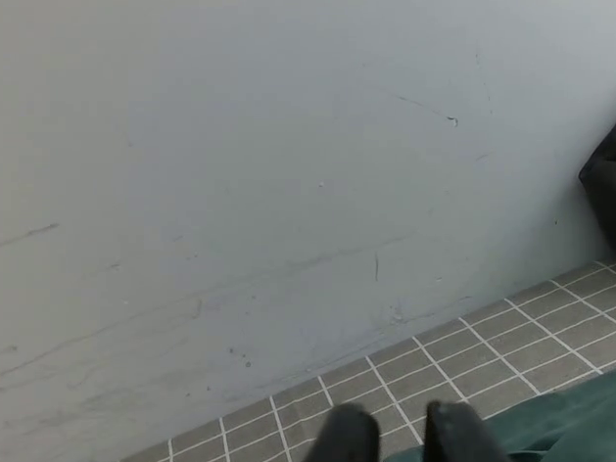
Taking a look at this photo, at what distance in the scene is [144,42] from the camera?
702 millimetres

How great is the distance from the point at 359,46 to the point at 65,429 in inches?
16.41

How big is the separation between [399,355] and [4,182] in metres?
0.361

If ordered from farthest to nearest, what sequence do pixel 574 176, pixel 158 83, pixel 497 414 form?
pixel 574 176 → pixel 158 83 → pixel 497 414

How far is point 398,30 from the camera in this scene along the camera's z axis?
29.39 inches

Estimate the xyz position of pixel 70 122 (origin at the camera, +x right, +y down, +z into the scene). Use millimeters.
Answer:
(-184, -84, 709)

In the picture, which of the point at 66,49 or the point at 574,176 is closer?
the point at 66,49

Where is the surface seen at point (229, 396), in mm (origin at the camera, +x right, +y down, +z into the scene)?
(-71, 152, 815)

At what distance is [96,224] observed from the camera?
74.0 centimetres

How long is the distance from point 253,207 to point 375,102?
0.139 metres

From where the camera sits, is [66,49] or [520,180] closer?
[66,49]

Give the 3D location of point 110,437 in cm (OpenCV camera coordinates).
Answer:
(-17.4, 18.3, 80.1)

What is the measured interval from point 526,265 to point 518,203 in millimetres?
64

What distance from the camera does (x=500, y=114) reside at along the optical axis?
790mm

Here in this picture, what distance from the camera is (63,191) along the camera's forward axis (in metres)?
0.725

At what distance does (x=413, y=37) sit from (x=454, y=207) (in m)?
0.160

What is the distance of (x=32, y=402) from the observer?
77.6 centimetres

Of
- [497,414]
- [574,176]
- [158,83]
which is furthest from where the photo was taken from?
[574,176]

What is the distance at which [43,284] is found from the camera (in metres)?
0.746

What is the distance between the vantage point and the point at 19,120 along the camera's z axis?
700mm

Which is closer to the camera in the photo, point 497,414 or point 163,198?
point 497,414

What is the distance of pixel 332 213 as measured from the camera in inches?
30.84
